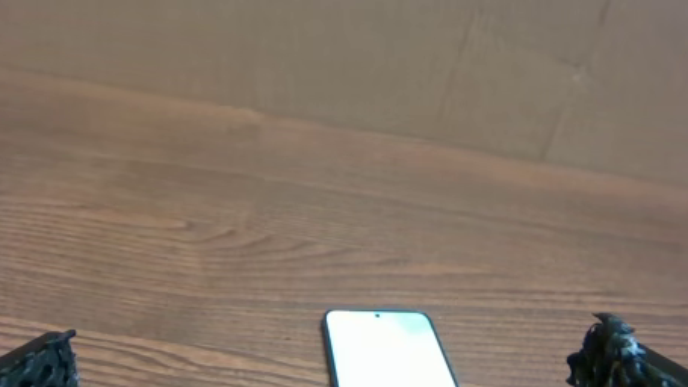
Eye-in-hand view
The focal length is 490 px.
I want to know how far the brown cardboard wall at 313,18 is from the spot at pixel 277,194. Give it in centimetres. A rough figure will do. 23 centimetres.
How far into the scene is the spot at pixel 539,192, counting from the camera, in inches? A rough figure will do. 22 inches.
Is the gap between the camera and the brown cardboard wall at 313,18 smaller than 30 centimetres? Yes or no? No.
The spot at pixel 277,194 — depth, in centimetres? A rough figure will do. 46 centimetres.
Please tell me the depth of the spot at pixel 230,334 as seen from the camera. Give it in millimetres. 305 millimetres.
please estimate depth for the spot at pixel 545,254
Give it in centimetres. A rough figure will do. 46 centimetres.
